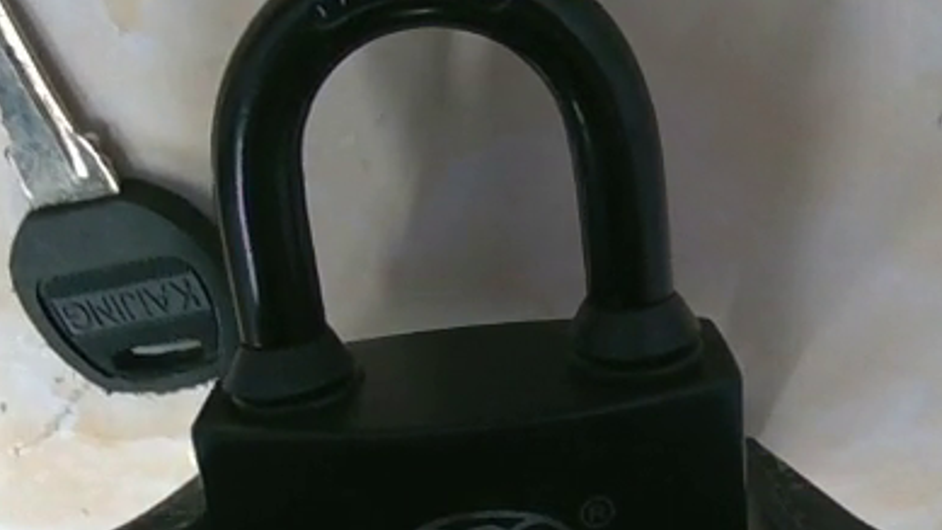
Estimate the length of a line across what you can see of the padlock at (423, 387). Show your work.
Real size ≈ 5.2 cm
Edges: (201, 409), (731, 358)
Size in the image = √((731 − 201)² + (409 − 358)²) = 532 px
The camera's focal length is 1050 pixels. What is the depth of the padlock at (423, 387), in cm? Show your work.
Distance = focal length × real size ÷ size in the image = 1050 × 5.2 ÷ 532 = 10.3 cm
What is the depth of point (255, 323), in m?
0.10
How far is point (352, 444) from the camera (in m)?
0.10
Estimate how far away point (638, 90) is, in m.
0.10
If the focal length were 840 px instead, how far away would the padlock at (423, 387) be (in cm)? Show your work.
Distance = focal length × real size ÷ size in the image = 840 × 5.2 ÷ 532 = 8.2 cm
